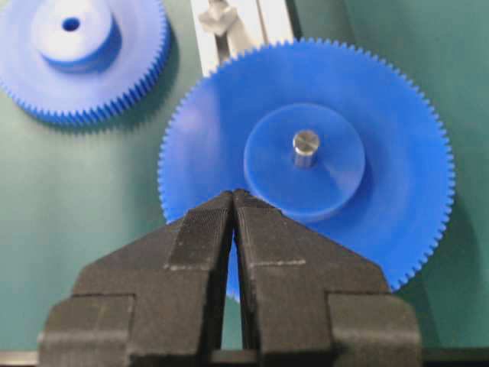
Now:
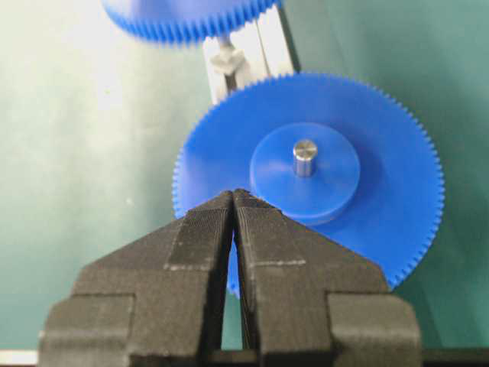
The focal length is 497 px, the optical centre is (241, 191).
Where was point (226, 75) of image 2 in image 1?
[217, 36]
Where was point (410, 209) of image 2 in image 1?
[417, 207]
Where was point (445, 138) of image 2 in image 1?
[454, 115]
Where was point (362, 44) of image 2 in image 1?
[369, 2]
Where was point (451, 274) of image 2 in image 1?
[451, 267]
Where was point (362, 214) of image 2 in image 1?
[365, 211]
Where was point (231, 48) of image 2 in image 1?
[223, 4]
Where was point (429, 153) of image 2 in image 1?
[441, 142]
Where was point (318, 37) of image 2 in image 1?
out of view
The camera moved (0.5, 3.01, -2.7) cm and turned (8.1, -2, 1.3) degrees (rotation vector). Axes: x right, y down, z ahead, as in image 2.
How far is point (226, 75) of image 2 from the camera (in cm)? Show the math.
In image 1: (217, 36)
Lens distortion: small
With the camera's turn undone = (217, 36) rotated by (-8.1, 2, -1.3) degrees = (232, 111)
Disparity in y = 111 - 75 = 36 px
Pixels from centre = 111 - 191 = -80 px
Depth = (focal length · move down - pixels from centre · move ahead) / disparity = (497 · 3.01 - (-80) · (-2.7)) / 36 = (1495.97 - 216) / 36 = 1279.97 / 36 = 35.6 cm
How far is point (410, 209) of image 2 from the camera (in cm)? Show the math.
In image 1: (417, 207)
Lens distortion: small
With the camera's turn undone = (417, 207) rotated by (-8.1, 2, -1.3) degrees = (441, 274)
Disparity in y = 274 - 209 = 65 px
Pixels from centre = 274 - 191 = 83 px
Depth = (focal length · move down - pixels from centre · move ahead) / disparity = (497 · 3.01 - 83 · (-2.7)) / 65 = (1495.97 - (-224.1)) / 65 = 1720.07 / 65 = 26.5 cm
